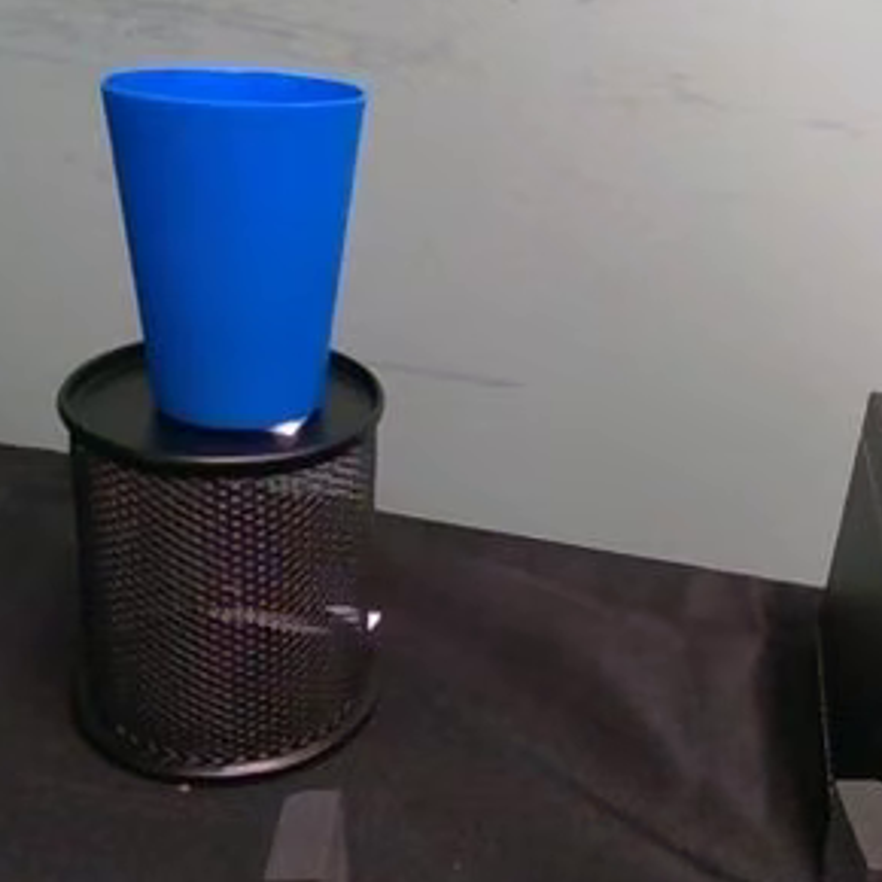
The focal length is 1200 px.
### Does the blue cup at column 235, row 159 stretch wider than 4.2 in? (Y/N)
N

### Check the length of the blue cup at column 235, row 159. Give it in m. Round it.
About 0.09 m

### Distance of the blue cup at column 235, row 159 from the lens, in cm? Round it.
About 26 cm

